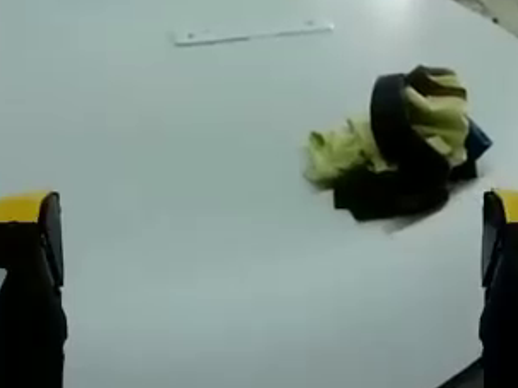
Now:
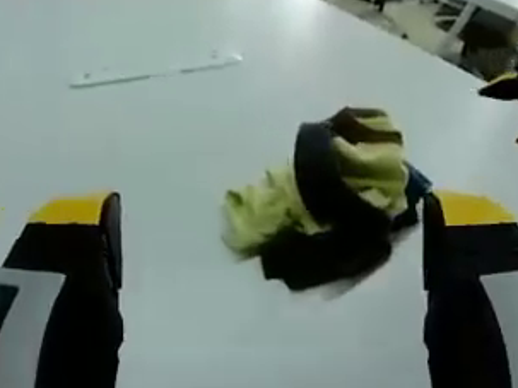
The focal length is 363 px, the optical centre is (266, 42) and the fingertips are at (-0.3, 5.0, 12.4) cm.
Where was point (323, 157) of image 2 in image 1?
[396, 107]
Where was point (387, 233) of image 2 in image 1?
[445, 181]
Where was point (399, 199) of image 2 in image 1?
[459, 149]
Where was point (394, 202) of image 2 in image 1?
[454, 151]
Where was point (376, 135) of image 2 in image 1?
[444, 90]
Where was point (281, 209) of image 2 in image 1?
[356, 149]
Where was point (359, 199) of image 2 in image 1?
[425, 144]
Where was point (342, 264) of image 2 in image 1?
[404, 200]
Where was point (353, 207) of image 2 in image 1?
[419, 152]
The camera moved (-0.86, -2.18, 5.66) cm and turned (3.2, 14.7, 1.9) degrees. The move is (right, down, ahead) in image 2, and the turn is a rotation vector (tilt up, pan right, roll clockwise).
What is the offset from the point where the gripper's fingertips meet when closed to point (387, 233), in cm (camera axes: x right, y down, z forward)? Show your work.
In image 1: (445, 181)
Lens distortion: too large to triangulate
Estimated depth: about 29.0 cm
Right of the camera: about 11.2 cm
Down from the camera: about 17.7 cm
Offset = (right, down, depth) - fingertips = (11.2, 17.7, 29.0) - (-0.3, 5.0, 12.4) = (11.5, 12.7, 16.6) cm
Between the fingers? no
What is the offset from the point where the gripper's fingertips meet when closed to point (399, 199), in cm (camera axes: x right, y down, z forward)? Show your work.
In image 1: (459, 149)
Lens distortion: too large to triangulate
Estimated depth: about 29.8 cm
Right of the camera: about 12.3 cm
Down from the camera: about 14.5 cm
Offset = (right, down, depth) - fingertips = (12.3, 14.5, 29.8) - (-0.3, 5.0, 12.4) = (12.6, 9.5, 17.4) cm
Between the fingers? no
